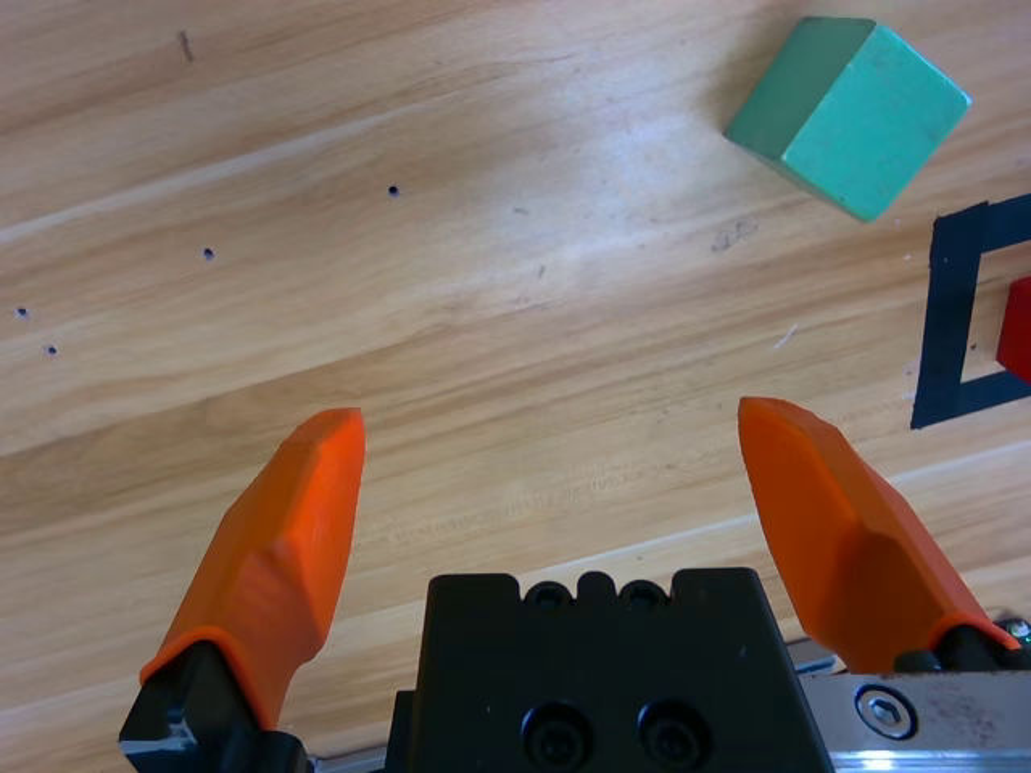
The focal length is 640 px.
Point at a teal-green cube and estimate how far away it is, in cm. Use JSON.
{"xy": [849, 111], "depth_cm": 17.2}
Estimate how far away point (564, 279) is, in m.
0.23
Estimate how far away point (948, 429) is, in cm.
29.3
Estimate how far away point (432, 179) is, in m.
0.21
